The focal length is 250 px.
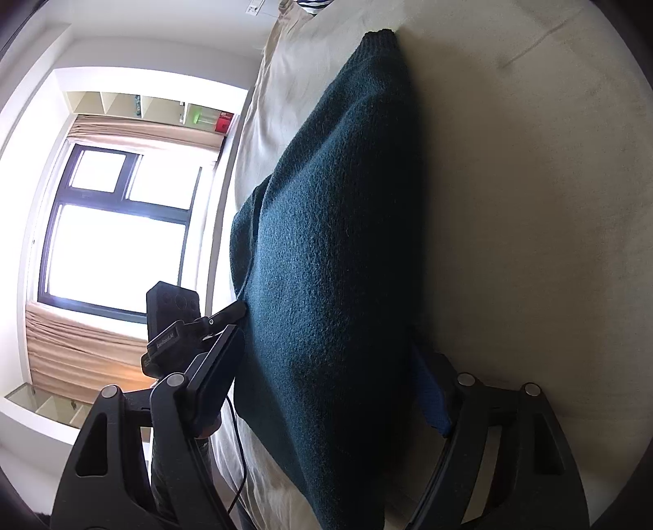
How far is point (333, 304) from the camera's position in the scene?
0.342ft

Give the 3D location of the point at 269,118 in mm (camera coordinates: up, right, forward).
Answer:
(259, -89, 399)

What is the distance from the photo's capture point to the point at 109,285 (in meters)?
1.730

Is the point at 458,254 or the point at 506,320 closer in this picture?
the point at 506,320

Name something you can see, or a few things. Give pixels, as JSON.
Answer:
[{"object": "bright window", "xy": [109, 228]}]

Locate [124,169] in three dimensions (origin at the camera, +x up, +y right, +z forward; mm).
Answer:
(903, -1897, 1819)

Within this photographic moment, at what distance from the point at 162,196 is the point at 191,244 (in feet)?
1.938

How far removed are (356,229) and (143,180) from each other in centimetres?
263.1

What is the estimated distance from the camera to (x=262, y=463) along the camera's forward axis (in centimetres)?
21.8

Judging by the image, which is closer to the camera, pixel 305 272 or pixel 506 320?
pixel 506 320

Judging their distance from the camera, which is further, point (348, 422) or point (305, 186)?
point (305, 186)

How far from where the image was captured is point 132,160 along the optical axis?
6.091 ft

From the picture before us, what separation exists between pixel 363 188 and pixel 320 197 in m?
0.022

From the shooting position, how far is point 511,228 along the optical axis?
0.073 metres

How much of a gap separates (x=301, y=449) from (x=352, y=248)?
0.347 feet

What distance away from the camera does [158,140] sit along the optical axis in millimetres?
1796

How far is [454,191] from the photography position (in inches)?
3.81

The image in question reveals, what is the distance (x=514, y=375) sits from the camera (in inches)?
2.51
